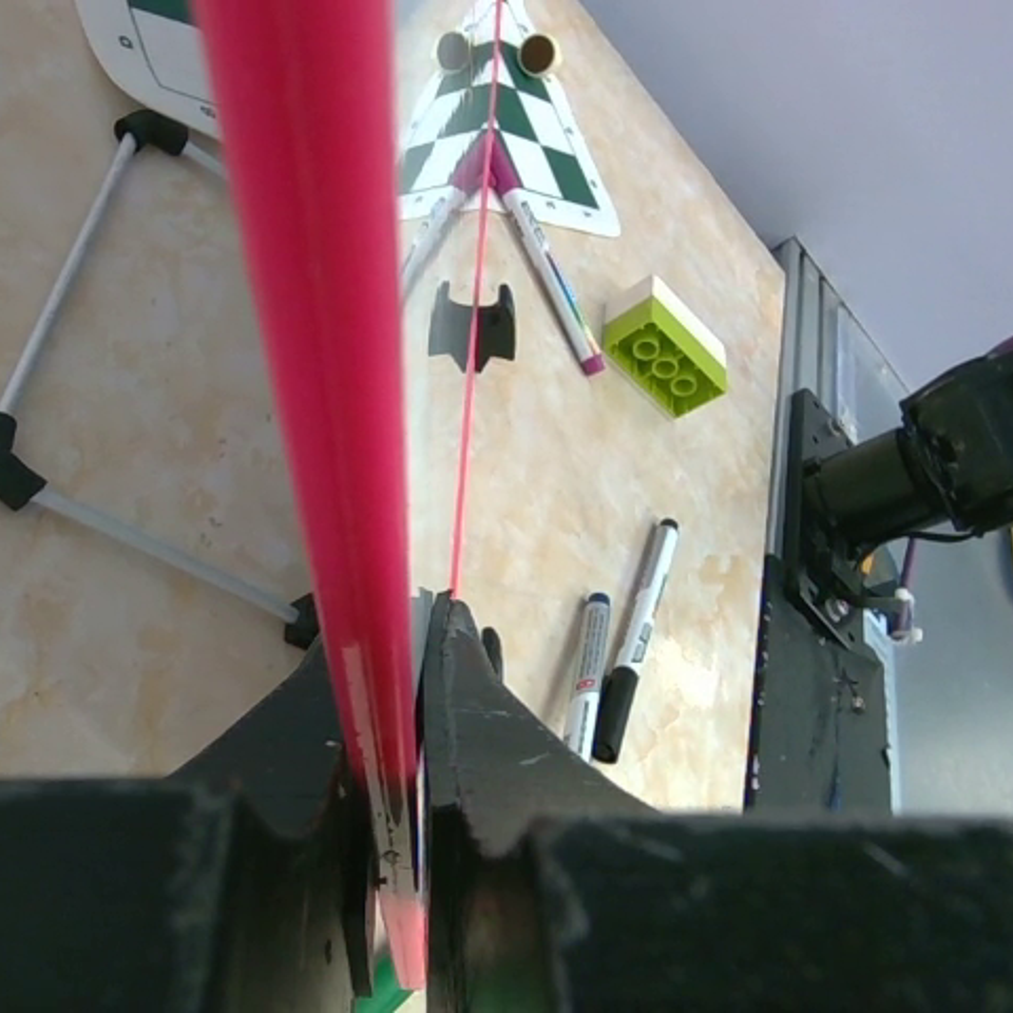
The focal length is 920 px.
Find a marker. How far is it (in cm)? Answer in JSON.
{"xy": [505, 178], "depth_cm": 46.1}
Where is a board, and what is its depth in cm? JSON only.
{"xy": [537, 121], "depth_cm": 52.4}
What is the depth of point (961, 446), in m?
0.484
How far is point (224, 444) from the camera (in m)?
0.280
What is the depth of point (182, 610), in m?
0.249
